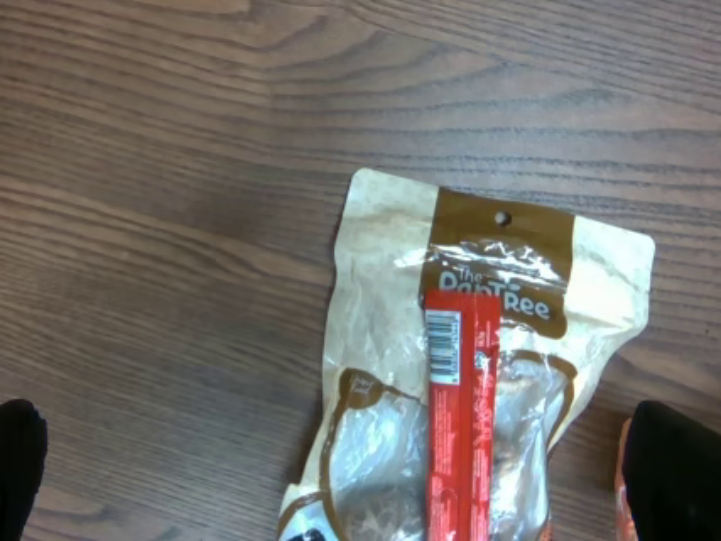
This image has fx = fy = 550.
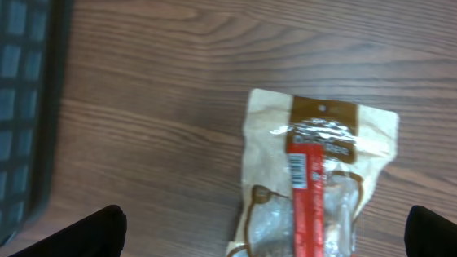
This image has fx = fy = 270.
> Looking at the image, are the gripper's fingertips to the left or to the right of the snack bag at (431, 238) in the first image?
left
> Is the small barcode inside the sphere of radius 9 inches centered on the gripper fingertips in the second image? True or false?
True
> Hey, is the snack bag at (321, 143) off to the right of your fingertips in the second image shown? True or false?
True
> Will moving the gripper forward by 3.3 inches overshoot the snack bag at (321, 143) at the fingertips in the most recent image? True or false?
False
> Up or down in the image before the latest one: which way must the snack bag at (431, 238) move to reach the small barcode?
down
